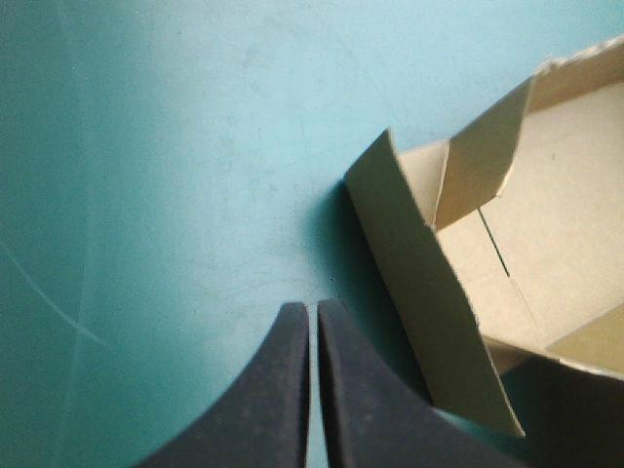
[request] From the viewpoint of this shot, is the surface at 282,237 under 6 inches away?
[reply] No
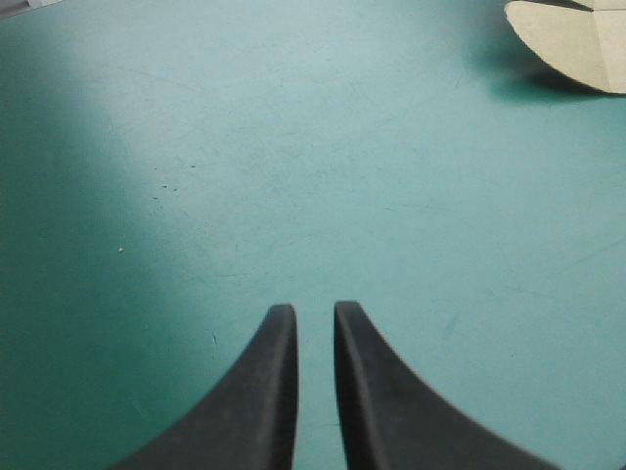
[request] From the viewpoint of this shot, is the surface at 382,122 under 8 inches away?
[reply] No
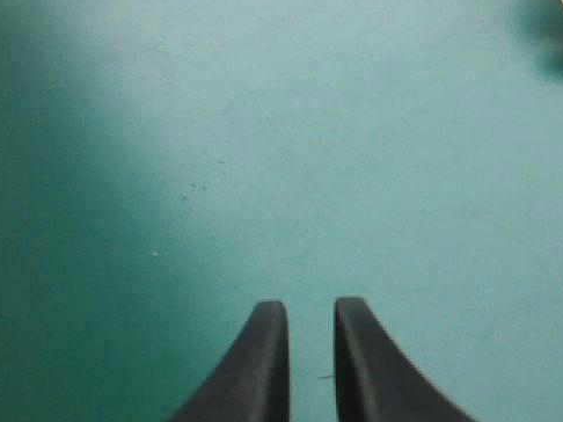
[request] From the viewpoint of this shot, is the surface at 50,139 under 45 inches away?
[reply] Yes
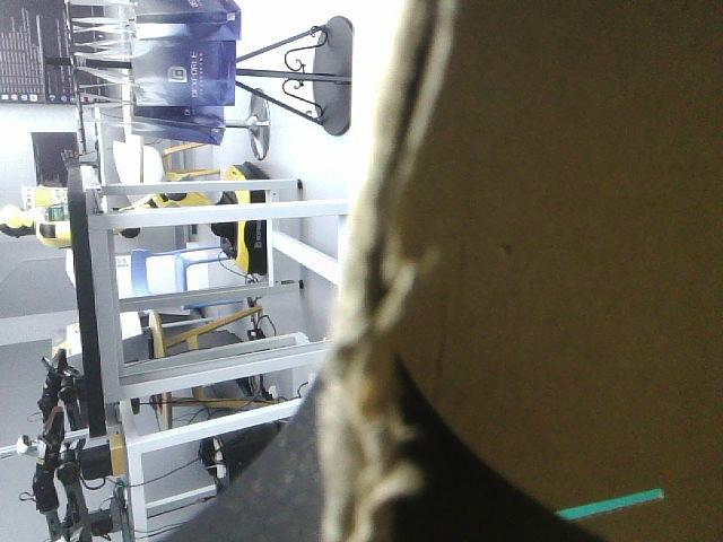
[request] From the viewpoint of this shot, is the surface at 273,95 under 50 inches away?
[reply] No
